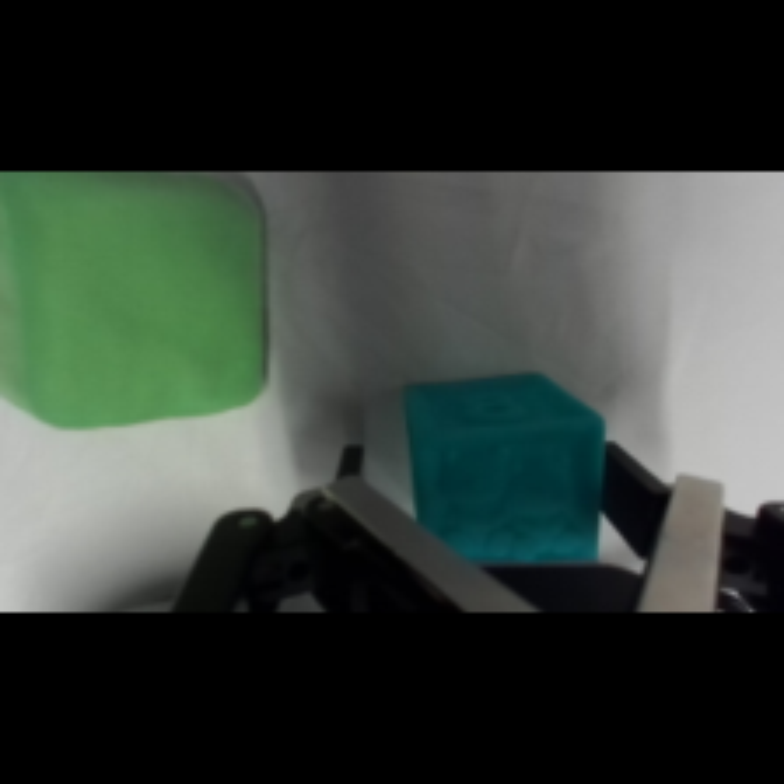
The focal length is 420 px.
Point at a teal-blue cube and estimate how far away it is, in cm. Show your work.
Location: (505, 470)
Edge pixels: (414, 469), (603, 469)
Span in pixels = 603 − 414 = 189 px
Physical span ≈ 5.6 cm
Distance = focal length × physical span / span in pixels = 420 × 5.6 / 189 = 12.4 cm
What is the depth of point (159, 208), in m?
0.11
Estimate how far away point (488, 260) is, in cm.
14.9
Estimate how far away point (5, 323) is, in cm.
11.2
